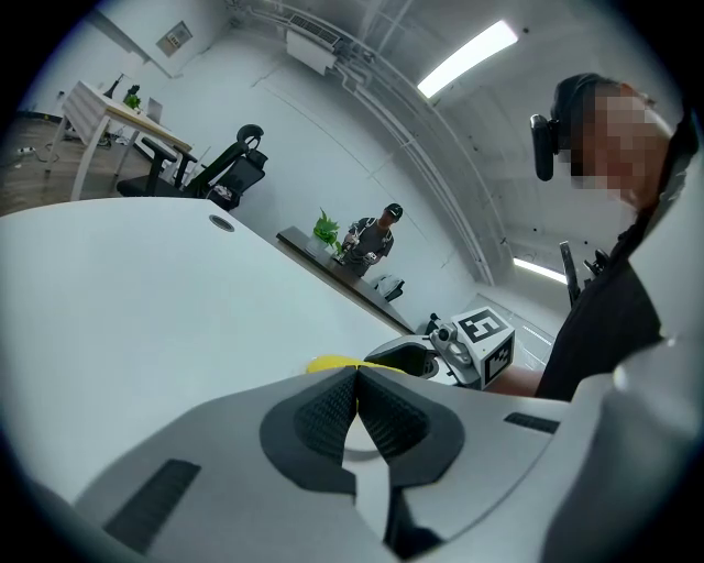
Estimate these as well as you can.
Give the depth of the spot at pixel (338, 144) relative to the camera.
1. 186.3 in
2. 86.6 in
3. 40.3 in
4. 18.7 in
2
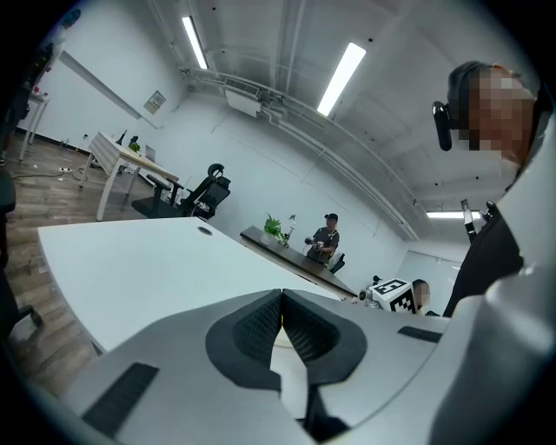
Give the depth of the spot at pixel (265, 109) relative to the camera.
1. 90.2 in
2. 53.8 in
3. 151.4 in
1
